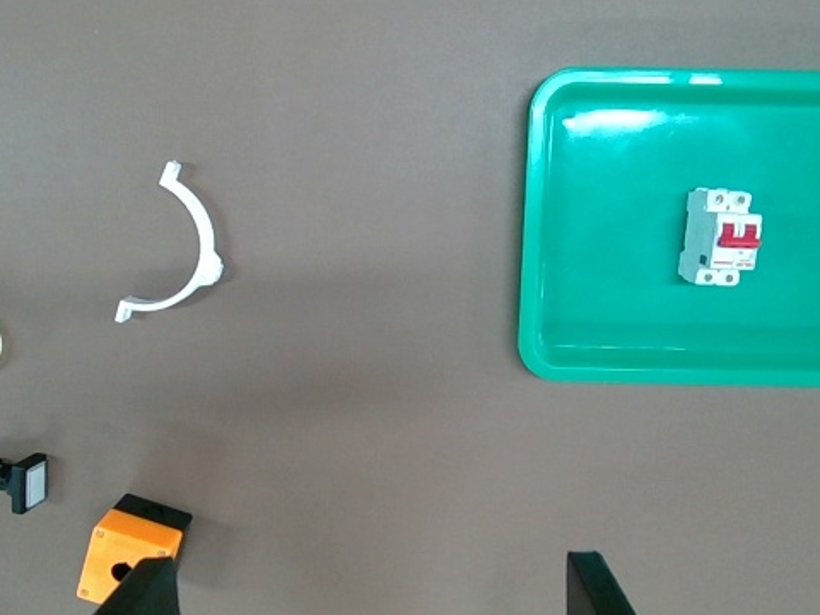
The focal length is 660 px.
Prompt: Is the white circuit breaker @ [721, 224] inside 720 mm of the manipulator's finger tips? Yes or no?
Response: yes

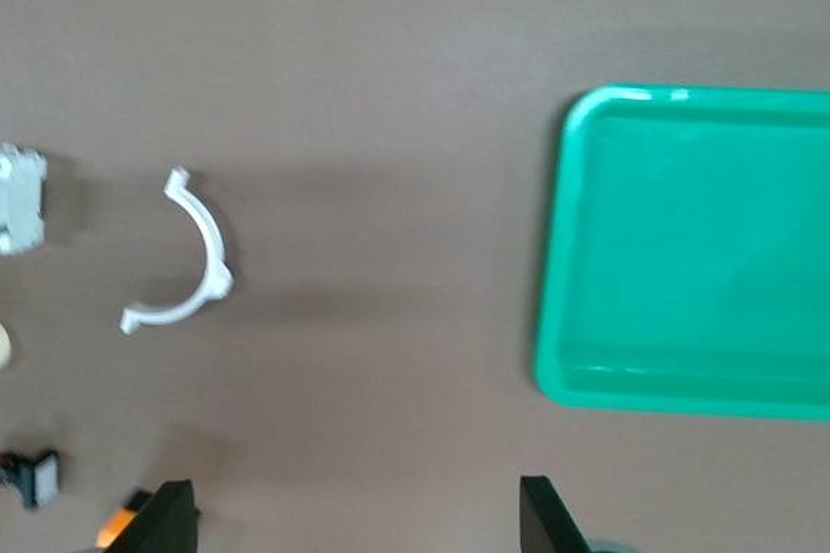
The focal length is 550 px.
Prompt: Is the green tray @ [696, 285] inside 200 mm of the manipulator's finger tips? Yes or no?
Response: no

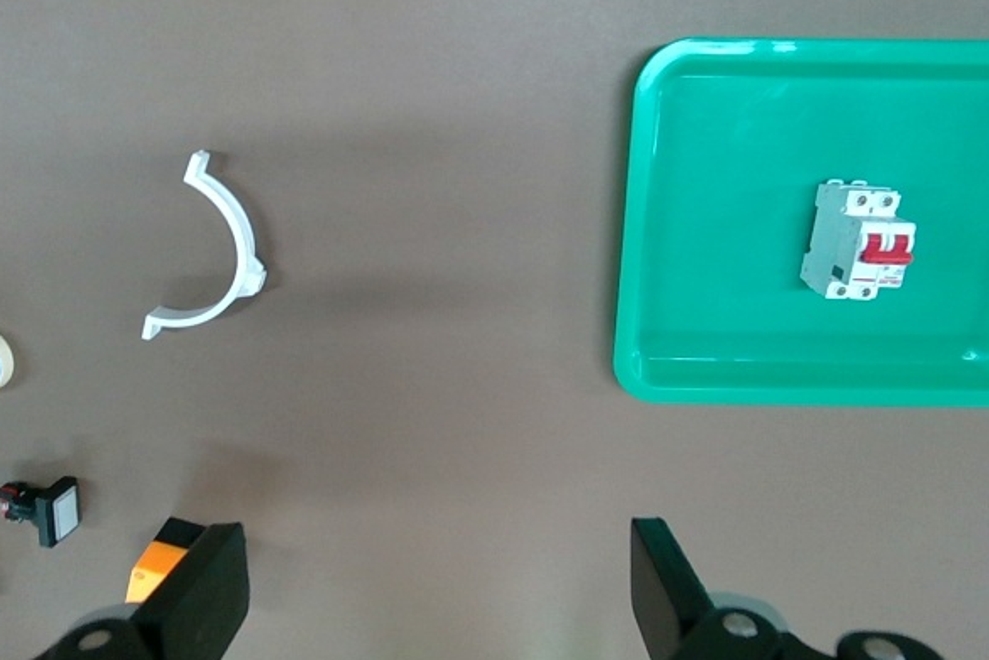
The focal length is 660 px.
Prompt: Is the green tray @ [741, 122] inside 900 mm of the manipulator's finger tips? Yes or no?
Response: yes

